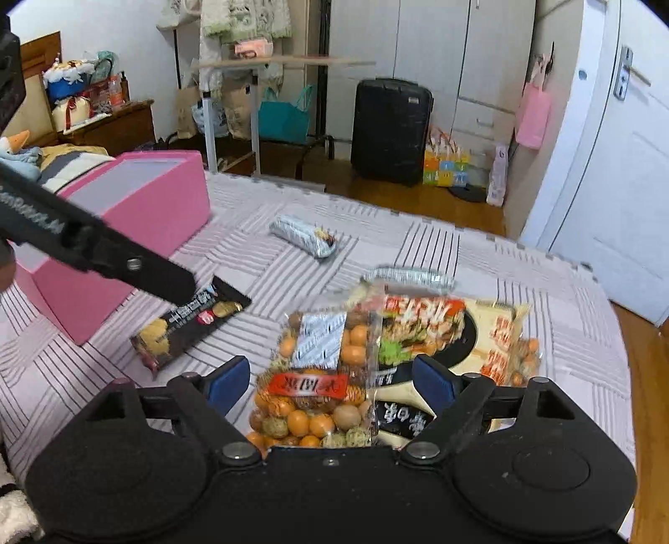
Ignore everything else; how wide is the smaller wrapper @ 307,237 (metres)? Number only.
0.032

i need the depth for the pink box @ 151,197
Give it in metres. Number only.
0.320

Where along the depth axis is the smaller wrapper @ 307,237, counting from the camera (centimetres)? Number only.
37.7

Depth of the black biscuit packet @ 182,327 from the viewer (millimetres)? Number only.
281

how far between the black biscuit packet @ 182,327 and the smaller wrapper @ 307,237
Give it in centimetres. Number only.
18.3

